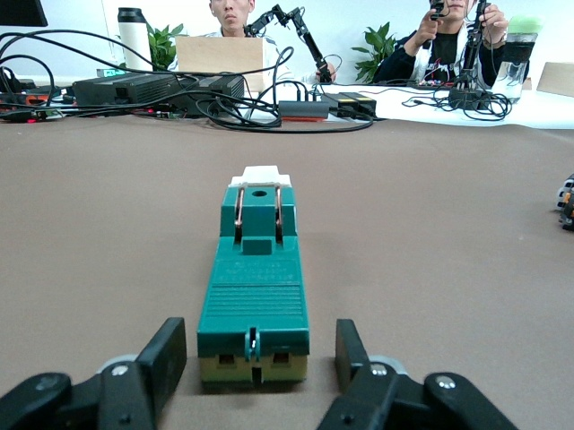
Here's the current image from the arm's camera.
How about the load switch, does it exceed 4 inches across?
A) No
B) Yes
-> A)
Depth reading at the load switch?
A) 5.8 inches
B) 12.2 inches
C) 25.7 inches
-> A)
